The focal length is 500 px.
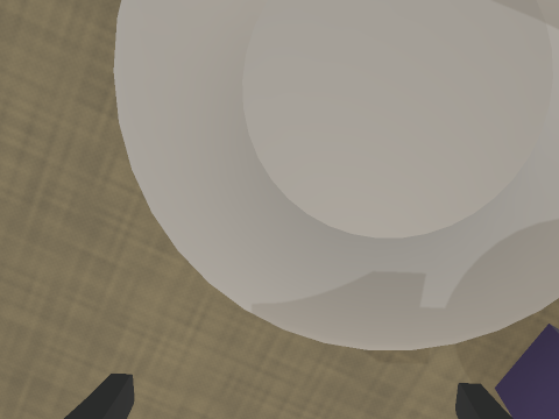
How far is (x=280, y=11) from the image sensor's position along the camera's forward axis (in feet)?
0.52

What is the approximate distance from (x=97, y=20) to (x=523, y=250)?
0.16 m

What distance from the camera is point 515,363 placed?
193mm

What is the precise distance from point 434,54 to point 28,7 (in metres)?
0.14

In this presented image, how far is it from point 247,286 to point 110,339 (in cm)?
6.6

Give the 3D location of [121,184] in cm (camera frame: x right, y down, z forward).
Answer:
(-5.7, -0.9, 18.1)

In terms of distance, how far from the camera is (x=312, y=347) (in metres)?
0.20

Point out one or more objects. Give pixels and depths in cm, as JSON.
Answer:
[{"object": "plate", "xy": [393, 153], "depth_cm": 16.9}]

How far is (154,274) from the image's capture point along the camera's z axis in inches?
7.48

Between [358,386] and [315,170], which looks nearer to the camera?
[315,170]

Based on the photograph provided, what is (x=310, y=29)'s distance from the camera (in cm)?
16.0

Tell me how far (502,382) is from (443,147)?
99mm

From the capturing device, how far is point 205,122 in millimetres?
164

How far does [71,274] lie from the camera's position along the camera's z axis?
192 millimetres

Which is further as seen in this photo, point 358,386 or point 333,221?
point 358,386

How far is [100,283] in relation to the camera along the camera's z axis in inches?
7.56

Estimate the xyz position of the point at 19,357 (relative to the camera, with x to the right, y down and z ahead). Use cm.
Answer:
(-10.5, 6.0, 20.3)
